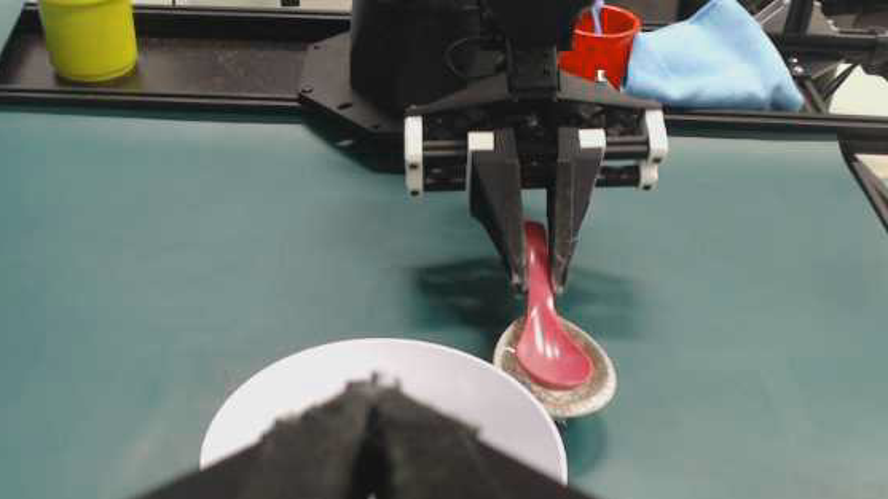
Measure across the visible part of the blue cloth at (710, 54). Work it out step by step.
Real size: about 12.5 cm
Edge pixels: (631, 53), (780, 56)
Size in pixels = sqrt((780 - 631)^2 + (56 - 53)^2) = 149 px
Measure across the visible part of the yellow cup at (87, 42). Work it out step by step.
Real size: about 7.0 cm
Edge pixels: (47, 42), (136, 42)
Size in pixels = 136 - 47 = 89 px
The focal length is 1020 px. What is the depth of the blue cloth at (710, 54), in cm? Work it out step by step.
Distance from the camera = focal length * real size / size in pixels = 1020 * 12.5 / 149 = 85.6 cm
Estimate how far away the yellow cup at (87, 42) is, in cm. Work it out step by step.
Distance from the camera = focal length * real size / size in pixels = 1020 * 7.0 / 89 = 80.2 cm
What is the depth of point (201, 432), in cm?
51.3
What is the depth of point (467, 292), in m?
0.607
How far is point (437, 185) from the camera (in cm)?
55.1
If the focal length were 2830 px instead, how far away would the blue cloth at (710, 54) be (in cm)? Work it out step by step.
Distance from the camera = focal length * real size / size in pixels = 2830 * 12.5 / 149 = 237.4 cm
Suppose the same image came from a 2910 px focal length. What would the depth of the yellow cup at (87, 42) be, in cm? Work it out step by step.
Distance from the camera = focal length * real size / size in pixels = 2910 * 7.0 / 89 = 228.9 cm
